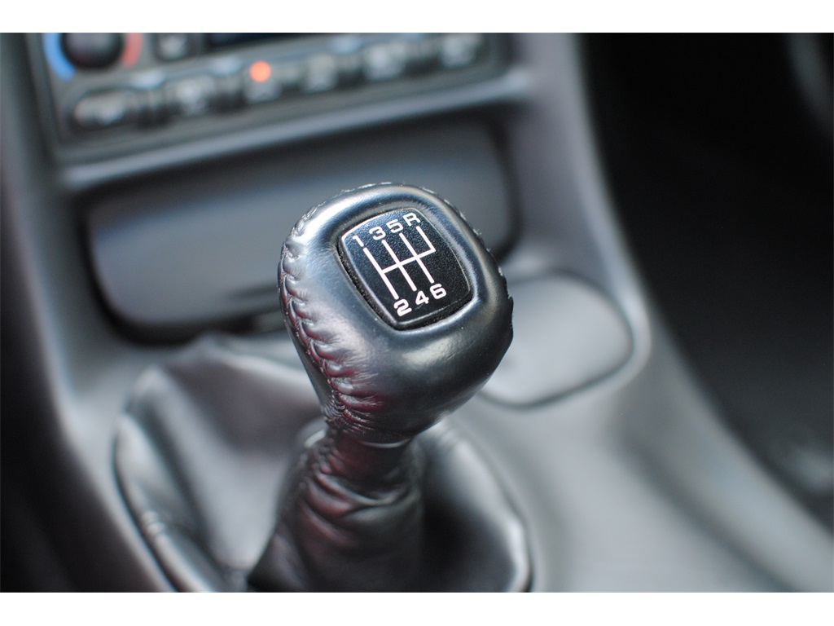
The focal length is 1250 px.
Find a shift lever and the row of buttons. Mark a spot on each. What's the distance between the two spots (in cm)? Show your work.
Shift lever: pixel (379, 377), depth: about 31.0 cm
Row of buttons: pixel (278, 80), depth: about 47.7 cm
Difference in the image plane: about 11.4 cm
Depth difference = 47.7 - 31.0 = 16.7 cm
Total distance = sqrt(difference in the image plane^2 + depth difference^2) = sqrt(11.4^2 + 16.7^2) = 20.2 cm
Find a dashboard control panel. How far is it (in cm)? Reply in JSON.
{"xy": [240, 76], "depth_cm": 47.2}
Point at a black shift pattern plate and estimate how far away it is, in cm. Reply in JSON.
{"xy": [405, 269], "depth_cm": 31.9}
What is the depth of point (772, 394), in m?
0.471
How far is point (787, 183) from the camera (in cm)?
48.2
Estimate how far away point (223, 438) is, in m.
0.448
